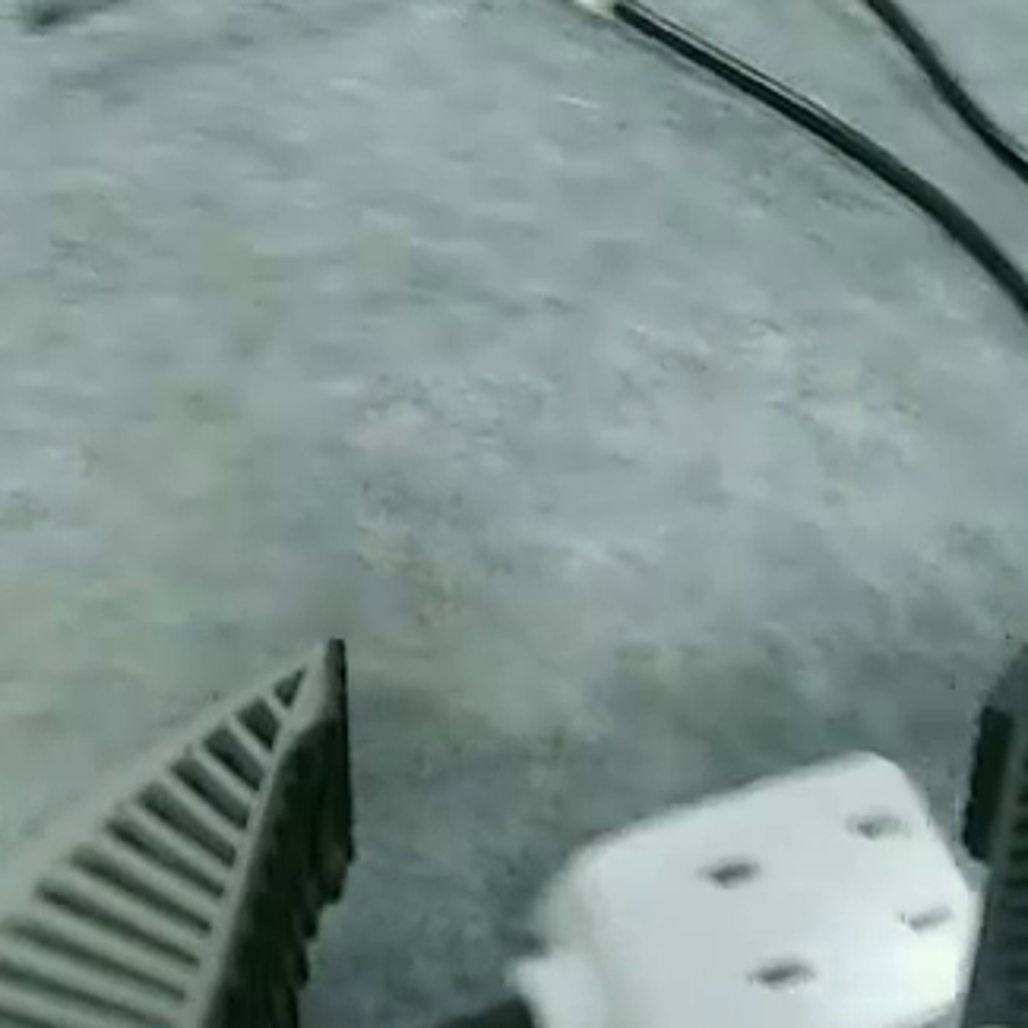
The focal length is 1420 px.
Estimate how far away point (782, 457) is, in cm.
23.8
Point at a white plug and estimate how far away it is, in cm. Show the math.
Position in the image: (741, 941)
Opposite edges: (536, 1016), (953, 867)
Span in the image = √((953 − 536)² + (1016 − 867)²) = 443 px
True span ≈ 5.5 cm
Depth = focal length × true span / span in the image = 1420 × 5.5 / 443 = 17.6 cm
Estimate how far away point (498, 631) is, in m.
0.203
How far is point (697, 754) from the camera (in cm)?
19.9
